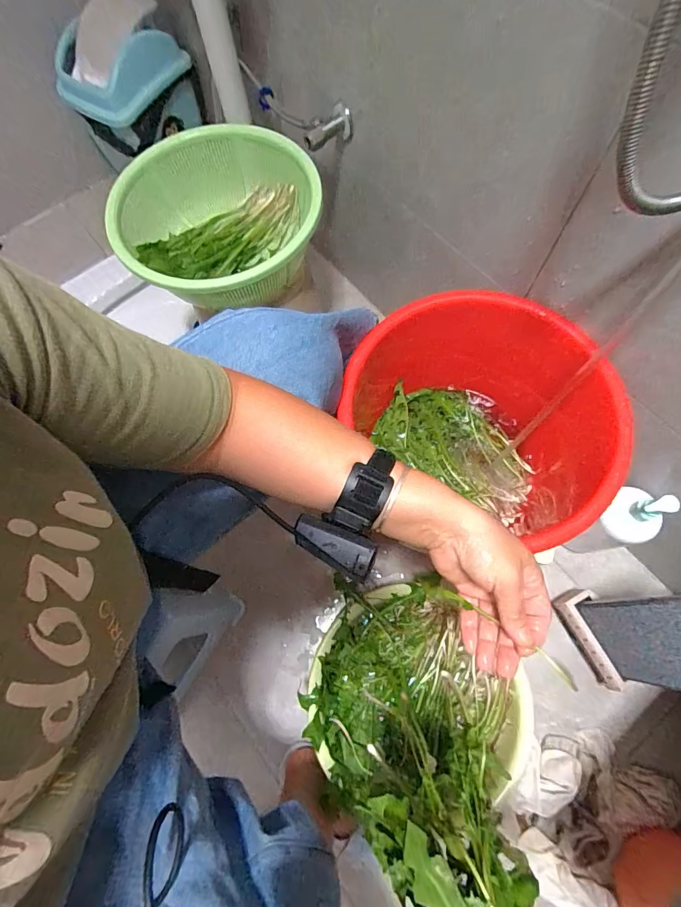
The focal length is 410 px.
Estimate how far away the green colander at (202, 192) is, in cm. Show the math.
Edges: (104, 218), (320, 218)
Actual size ≈ 34.8 cm
Apparent size = 320 - 104 = 216 px
Distance = focal length * actual size / apparent size = 410 * 34.8 / 216 = 66.1 cm
